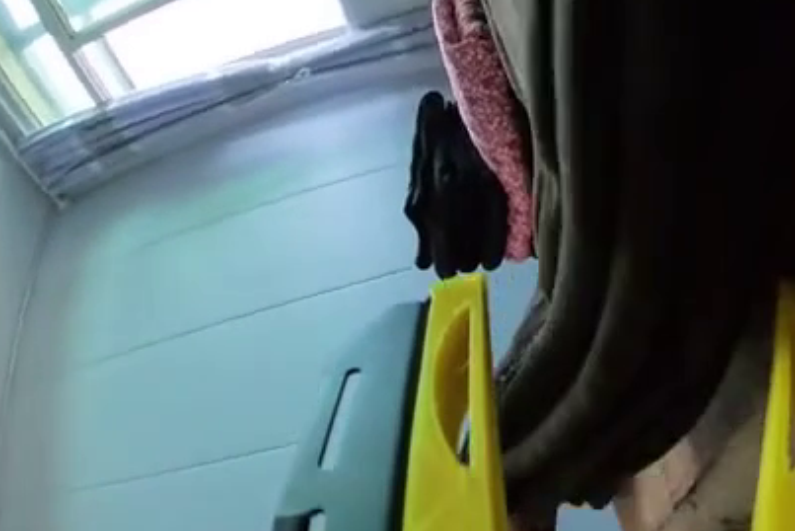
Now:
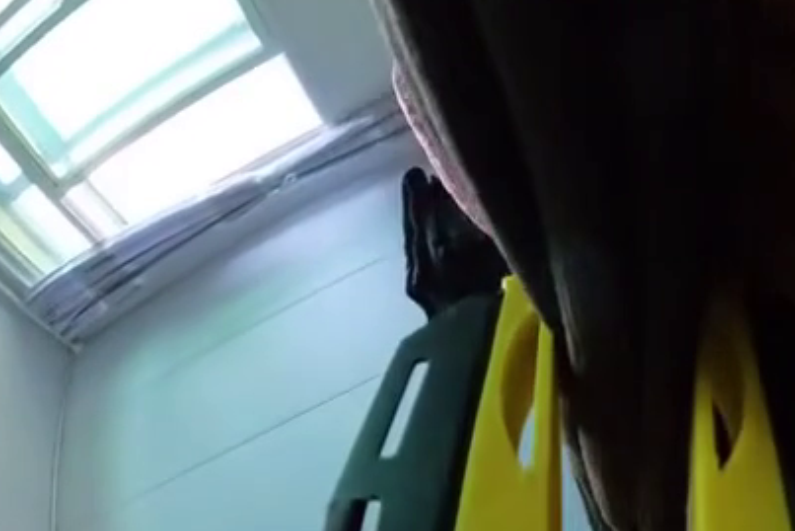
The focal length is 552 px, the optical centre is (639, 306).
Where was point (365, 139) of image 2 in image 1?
[388, 48]
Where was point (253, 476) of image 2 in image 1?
[218, 358]
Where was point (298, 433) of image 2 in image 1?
[270, 323]
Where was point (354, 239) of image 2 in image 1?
[357, 144]
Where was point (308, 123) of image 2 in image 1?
[333, 21]
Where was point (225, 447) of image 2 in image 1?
[195, 325]
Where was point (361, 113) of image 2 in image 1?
[389, 22]
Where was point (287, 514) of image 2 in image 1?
[244, 400]
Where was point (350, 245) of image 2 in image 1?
[352, 150]
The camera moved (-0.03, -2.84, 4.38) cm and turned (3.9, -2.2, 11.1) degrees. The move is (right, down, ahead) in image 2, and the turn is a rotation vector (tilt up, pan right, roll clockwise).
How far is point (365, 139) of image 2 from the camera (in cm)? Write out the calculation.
Match in image 1: (388, 48)
Lens distortion: too large to triangulate
Depth by eye: about 260.8 cm
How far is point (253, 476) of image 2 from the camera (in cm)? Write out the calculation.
Match in image 1: (218, 358)
Lens distortion: too large to triangulate
Depth by eye: about 194.4 cm
